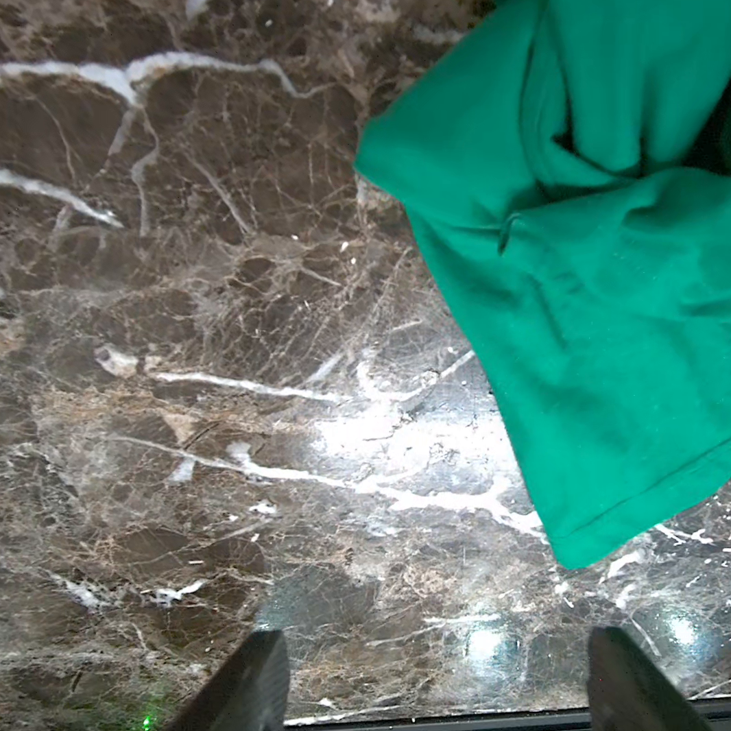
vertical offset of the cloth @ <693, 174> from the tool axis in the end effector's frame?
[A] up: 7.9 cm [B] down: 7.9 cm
A
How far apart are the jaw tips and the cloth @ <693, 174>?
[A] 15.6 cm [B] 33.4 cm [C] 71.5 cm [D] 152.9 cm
A
